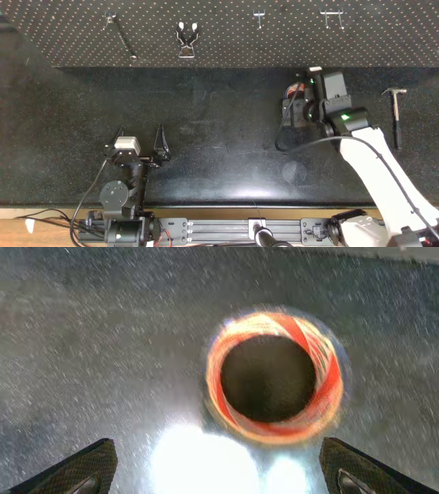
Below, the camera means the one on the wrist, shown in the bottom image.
Input: Does the hand's line of travel pass the tape roll at [274, 432] at a distance of 0.9 inches or less?
Output: nope
Input: If the end effector travels 2.1 inches straight along where it's pointed, does it stop short of the tape roll at [274, 432]?
Output: nope
